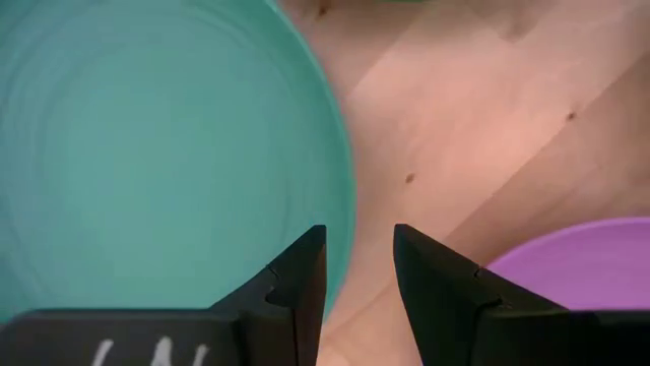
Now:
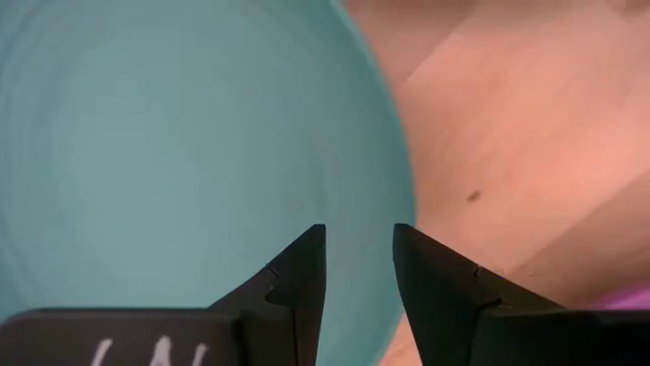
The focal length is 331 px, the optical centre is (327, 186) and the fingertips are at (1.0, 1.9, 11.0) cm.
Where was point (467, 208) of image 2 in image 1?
[406, 189]
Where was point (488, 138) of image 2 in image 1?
[417, 132]
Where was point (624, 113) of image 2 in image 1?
[519, 109]
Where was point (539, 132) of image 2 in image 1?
[457, 126]
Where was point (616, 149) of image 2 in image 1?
[517, 136]
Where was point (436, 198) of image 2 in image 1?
[377, 183]
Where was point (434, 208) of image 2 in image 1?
[376, 192]
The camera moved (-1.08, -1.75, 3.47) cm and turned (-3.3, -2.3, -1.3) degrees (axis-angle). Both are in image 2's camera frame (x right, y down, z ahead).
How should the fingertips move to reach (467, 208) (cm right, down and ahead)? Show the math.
Same point in image 1: (406, 189)
Lens distortion: small
With the camera's turn undone = (406, 189) rotated by (3.3, 2.3, 1.3) degrees = (420, 172)
Parallax in x = 420 - 467 = -47 px
Pixels from centre = 420 - 327 = 93 px
Depth = (focal length * move right - pixels from centre * move ahead) / parallax = (331 * (-1.08) - 93 * 3.47) / (-47) = (-357.48 - 322.71) / (-47) = -680.19 / (-47) = 14.5 cm
Right of the camera = (x - centre x) * depth / focal length = (467 - 327) * 14.5 / 331 = 6.1 cm
Down from the camera = (y - centre y) * depth / focal length = (208 - 186) * 14.5 / 331 = 1.0 cm
From the fingertips = (right, down, depth) - fingertips = (6.1, 1.0, 14.5) - (1.0, 1.9, 11.0) = (5.1, -0.9, 3.5) cm
If I closed now, would that point be between the fingertips? no
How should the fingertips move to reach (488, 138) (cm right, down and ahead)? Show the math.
Same point in image 1: (417, 132)
Lens distortion: small
With the camera's turn undone = (417, 132) rotated by (3.3, 2.3, 1.3) degrees = (434, 114)
Parallax in x = 434 - 488 = -54 px
Pixels from centre = 434 - 327 = 107 px
Depth = (focal length * move right - pixels from centre * move ahead) / parallax = (331 * (-1.08) - 107 * 3.47) / (-54) = (-357.48 - 371.29) / (-54) = -728.77 / (-54) = 13.5 cm
Right of the camera = (x - centre x) * depth / focal length = (488 - 327) * 13.5 / 331 = 6.6 cm
Down from the camera = (y - centre y) * depth / focal length = (138 - 186) * 13.5 / 331 = -2.0 cm
From the fingertips = (right, down, depth) - fingertips = (6.6, -2.0, 13.5) - (1.0, 1.9, 11.0) = (5.6, -3.9, 2.5) cm
If I closed now, would that point be between the fingertips? no
